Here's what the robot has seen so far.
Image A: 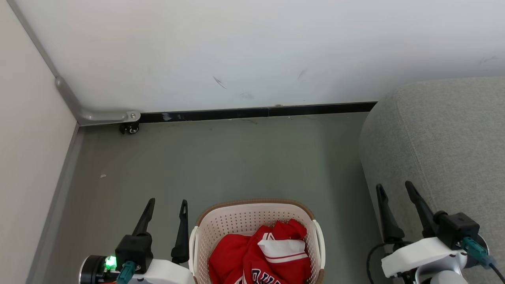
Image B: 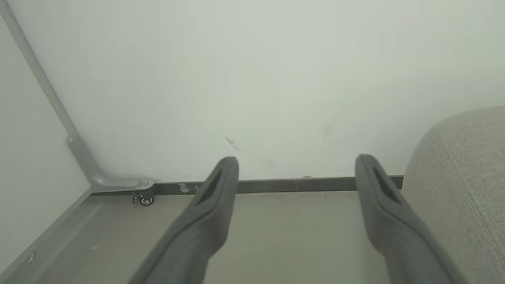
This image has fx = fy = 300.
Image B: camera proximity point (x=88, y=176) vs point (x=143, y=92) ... point (x=143, y=92)
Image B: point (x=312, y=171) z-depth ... 81.3 centimetres
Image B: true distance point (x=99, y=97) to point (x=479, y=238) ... 90.9 centimetres
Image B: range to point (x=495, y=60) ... 56.2 centimetres
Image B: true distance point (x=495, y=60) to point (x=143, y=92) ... 81.1 centimetres
